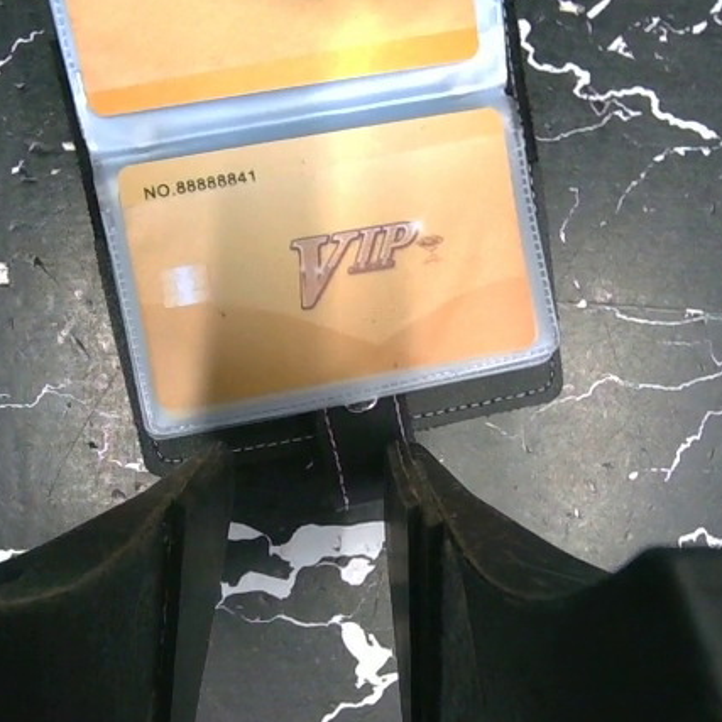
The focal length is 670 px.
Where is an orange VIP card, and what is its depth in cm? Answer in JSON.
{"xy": [169, 32], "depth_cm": 14.0}
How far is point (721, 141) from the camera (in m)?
0.162
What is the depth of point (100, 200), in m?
0.143
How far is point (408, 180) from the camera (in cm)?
14.6
